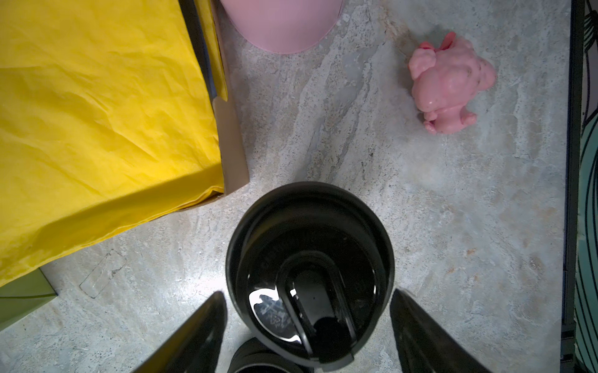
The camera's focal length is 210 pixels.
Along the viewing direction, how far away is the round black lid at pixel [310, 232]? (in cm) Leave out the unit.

9.3

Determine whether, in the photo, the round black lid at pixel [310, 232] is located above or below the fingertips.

above

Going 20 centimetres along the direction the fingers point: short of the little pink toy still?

no

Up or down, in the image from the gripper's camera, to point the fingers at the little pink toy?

up

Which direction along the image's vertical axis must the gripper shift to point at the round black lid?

up

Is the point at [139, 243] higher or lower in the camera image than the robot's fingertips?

higher

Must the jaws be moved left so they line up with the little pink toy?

no

